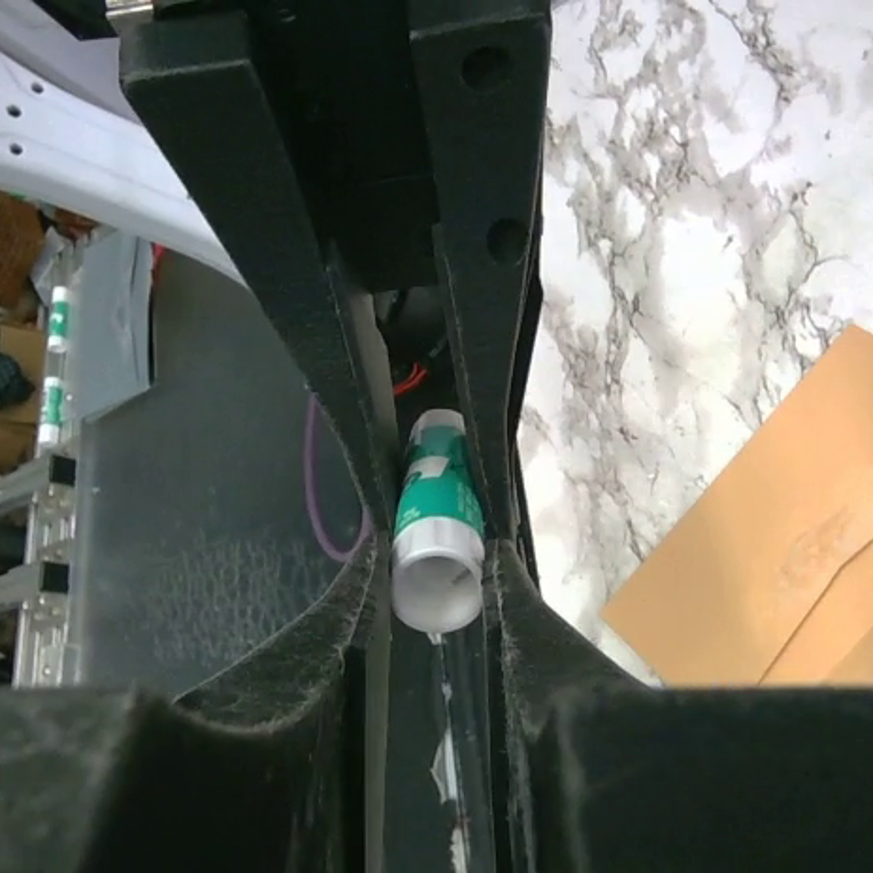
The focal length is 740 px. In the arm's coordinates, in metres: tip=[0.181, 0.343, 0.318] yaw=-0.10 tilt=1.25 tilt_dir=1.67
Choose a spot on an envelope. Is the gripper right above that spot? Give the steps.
Envelope: at (868, 547)
Where the gripper would land: (448, 554)
Offset right in the picture ≈ 0.063 m
Offset up in the picture ≈ 0.045 m
Picture right, in the arm's axes = (cos(yaw), sin(yaw)) = (cos(-0.10), sin(-0.10)) = (0.995, -0.100)
Picture up, in the arm's axes = (-sin(yaw), cos(yaw)) = (0.100, 0.995)
Move = offset right · picture right + offset up · picture up = 0.063 · (0.995, -0.100) + 0.045 · (0.100, 0.995) = (0.067, 0.038) m
Target = tip + move = (0.181, 0.343) + (0.067, 0.038) = (0.248, 0.381) m
Length of the move = √(0.067² + 0.038²) = 0.077 m
Lined up (within 0.02 m)? 0.077 ≥ 0.02, so no
